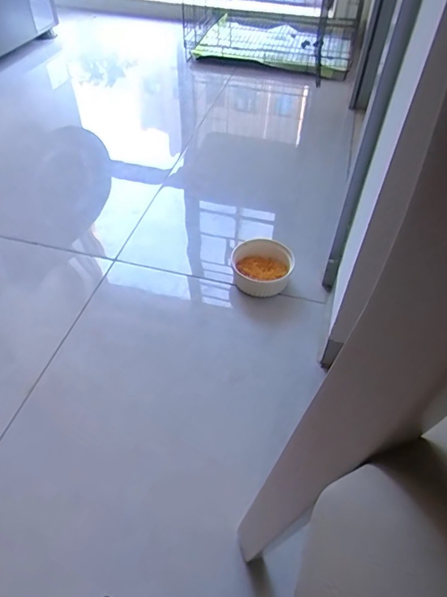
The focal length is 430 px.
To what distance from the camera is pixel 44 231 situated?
1.312 metres

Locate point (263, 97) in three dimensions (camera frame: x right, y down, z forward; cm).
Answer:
(15.4, -76.3, 162.6)

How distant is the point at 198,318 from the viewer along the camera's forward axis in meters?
0.798

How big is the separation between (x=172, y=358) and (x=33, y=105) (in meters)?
1.300

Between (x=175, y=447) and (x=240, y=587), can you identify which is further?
(x=175, y=447)

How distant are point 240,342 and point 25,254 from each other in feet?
1.597

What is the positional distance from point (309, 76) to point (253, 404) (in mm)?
1251

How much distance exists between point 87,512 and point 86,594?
0.314 feet

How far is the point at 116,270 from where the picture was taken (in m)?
0.863

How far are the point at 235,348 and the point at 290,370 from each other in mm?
101

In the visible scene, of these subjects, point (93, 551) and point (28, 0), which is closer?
point (93, 551)

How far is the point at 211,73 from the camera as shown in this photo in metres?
1.641

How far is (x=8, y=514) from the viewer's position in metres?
0.562

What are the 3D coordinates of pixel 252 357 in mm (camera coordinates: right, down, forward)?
(49, 101, 730)

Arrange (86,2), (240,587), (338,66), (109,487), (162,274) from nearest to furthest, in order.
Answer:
(240,587) → (109,487) → (162,274) → (338,66) → (86,2)

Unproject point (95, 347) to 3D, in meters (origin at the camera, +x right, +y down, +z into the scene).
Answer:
(-0.224, 0.086, 0.750)

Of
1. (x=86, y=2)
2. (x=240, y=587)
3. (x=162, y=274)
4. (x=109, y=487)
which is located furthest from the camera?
(x=86, y=2)

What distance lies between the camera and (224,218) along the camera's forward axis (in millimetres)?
2361

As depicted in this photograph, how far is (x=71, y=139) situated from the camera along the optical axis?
5.244 feet

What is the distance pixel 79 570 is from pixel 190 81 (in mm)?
1770

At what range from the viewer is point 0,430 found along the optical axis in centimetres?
64.0

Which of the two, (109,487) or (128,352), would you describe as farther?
(128,352)

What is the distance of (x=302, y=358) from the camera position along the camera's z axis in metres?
0.725
